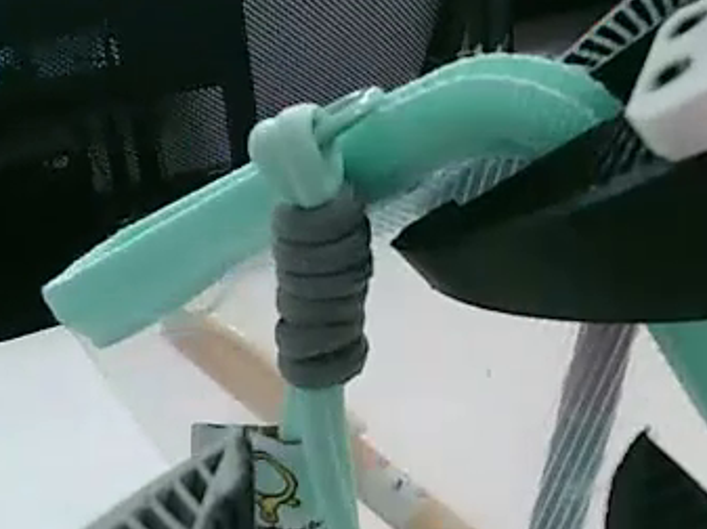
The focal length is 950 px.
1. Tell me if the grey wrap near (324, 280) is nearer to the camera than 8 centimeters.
no
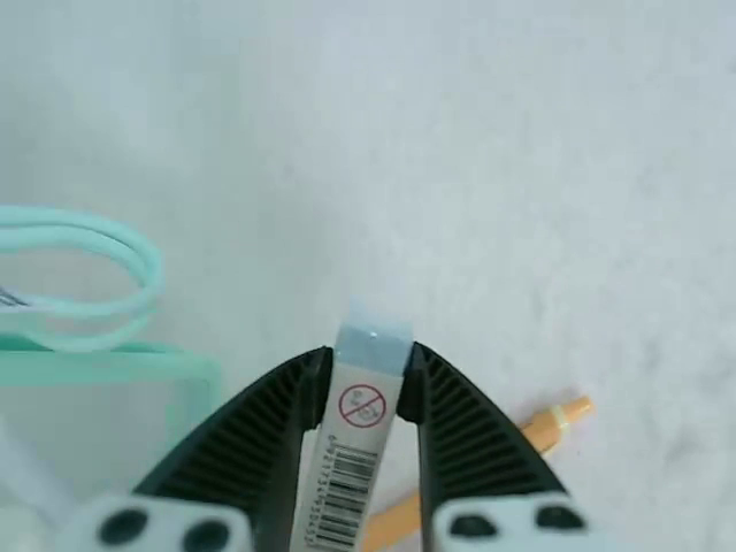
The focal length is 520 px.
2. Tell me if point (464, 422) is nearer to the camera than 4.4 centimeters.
no
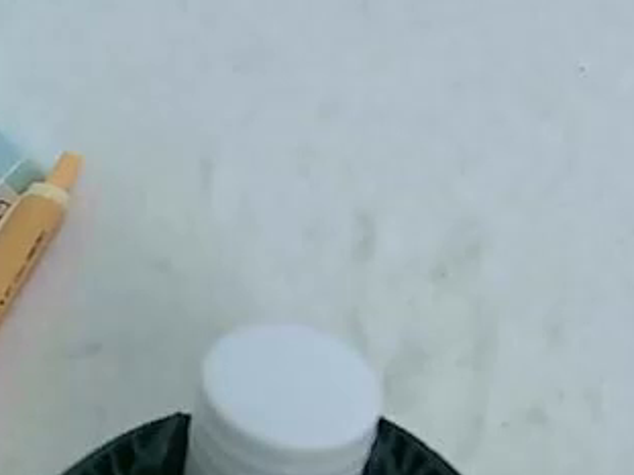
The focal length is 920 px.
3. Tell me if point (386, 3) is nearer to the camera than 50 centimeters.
yes
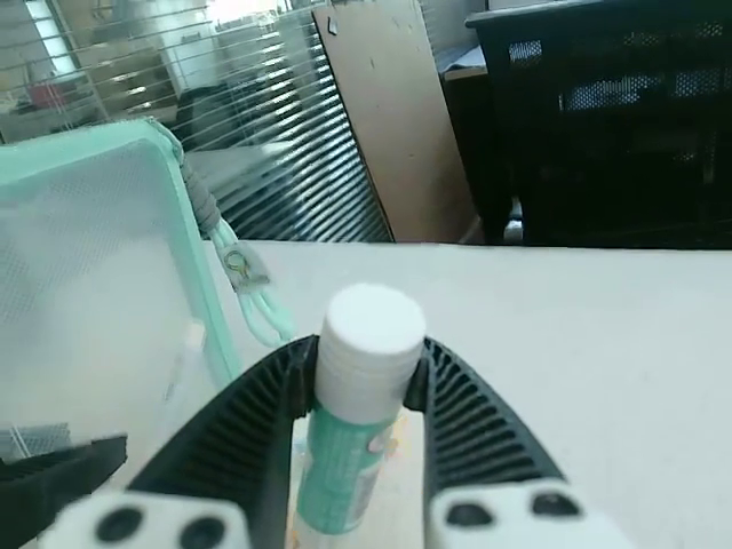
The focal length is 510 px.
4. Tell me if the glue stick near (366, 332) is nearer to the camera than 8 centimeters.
no
